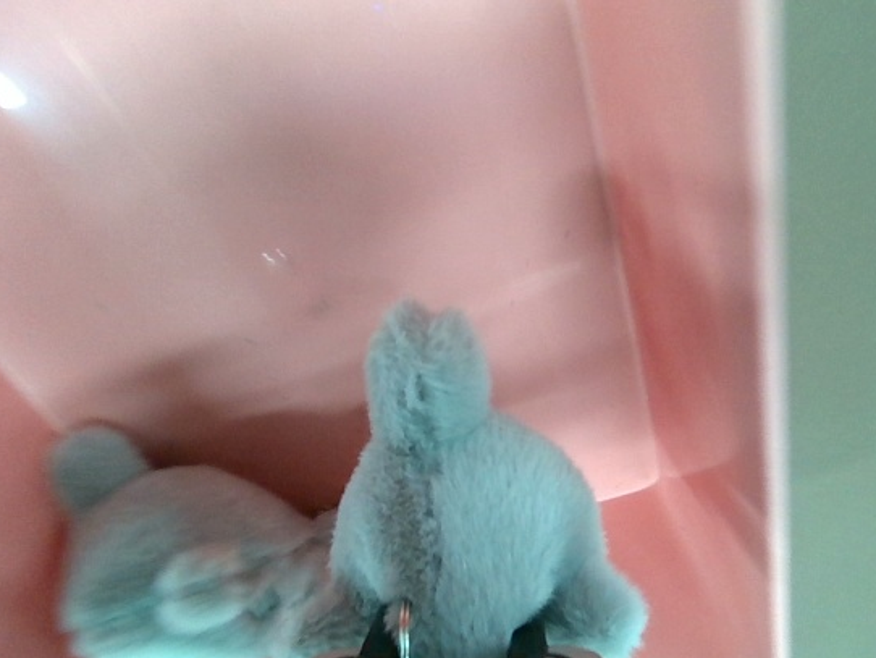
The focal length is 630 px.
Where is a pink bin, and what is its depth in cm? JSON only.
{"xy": [220, 181], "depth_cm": 18.9}
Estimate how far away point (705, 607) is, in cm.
23.3
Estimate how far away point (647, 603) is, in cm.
24.4
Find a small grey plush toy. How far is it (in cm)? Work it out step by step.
Pixel: (469, 518)
Endpoints: (339, 508), (644, 604)
Apparent span = sqrt((644 - 339)**2 + (604 - 508)**2) = 320 px
True span ~ 7.3 cm
Distance from the camera = focal length * true span / apparent span = 630 * 7.3 / 320 = 14.4 cm
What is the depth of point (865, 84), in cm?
19.2
